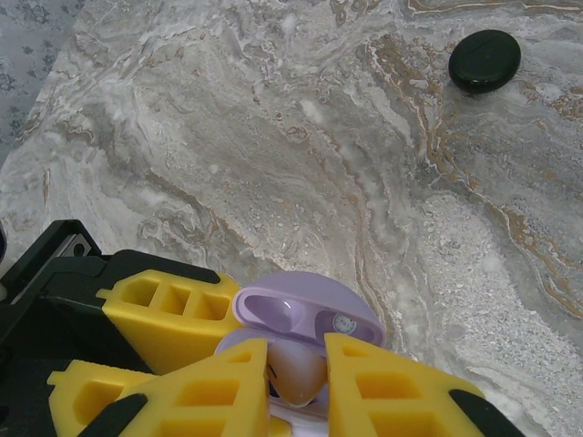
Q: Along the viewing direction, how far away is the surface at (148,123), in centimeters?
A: About 41.7 centimeters from the camera.
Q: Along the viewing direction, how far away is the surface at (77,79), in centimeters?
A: About 49.2 centimeters from the camera.
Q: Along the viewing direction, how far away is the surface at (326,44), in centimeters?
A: About 34.7 centimeters from the camera.
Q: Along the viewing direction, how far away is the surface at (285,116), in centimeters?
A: About 34.6 centimeters from the camera.
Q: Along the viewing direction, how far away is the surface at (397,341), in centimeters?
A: About 26.3 centimeters from the camera.
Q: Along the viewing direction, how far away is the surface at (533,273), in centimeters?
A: About 24.0 centimeters from the camera.
